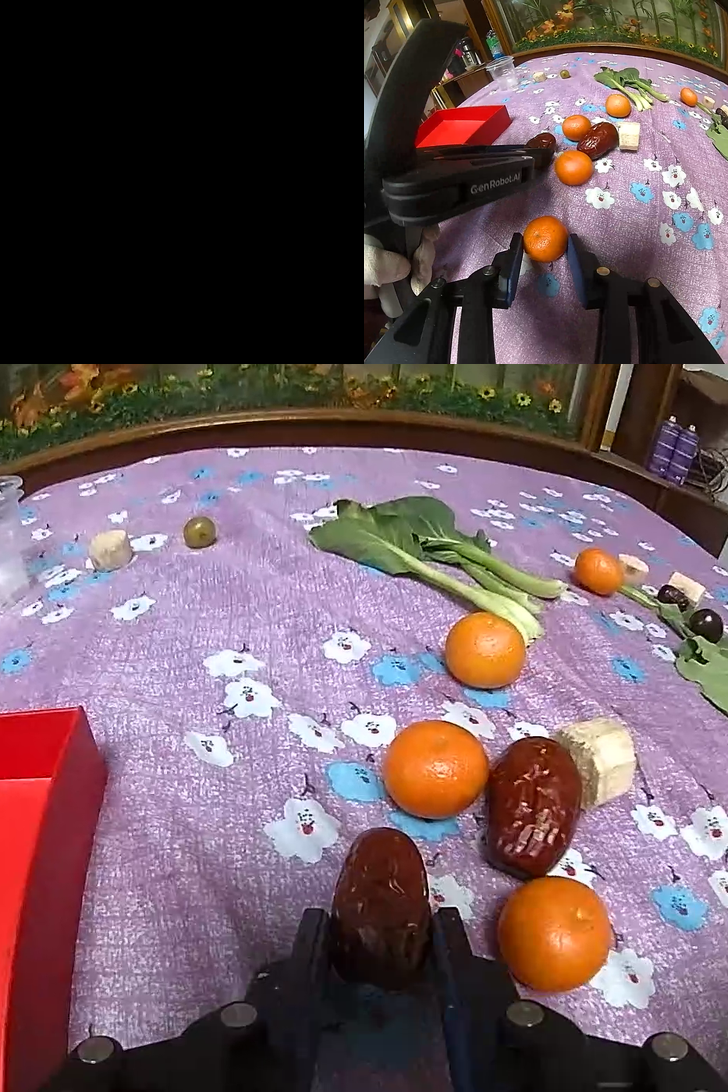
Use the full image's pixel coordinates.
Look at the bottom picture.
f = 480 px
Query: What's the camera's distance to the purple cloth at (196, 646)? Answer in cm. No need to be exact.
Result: 21 centimetres
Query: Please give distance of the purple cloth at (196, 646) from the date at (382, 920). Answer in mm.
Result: 164 millimetres
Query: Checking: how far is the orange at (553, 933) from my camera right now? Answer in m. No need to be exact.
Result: 0.12 metres
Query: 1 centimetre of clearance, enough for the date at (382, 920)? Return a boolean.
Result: false
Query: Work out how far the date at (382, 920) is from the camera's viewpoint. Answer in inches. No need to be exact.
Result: 4 inches
